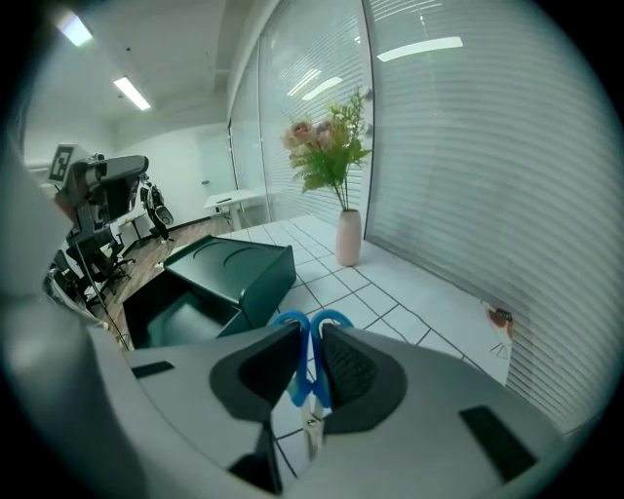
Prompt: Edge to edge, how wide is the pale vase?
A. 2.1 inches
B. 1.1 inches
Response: A

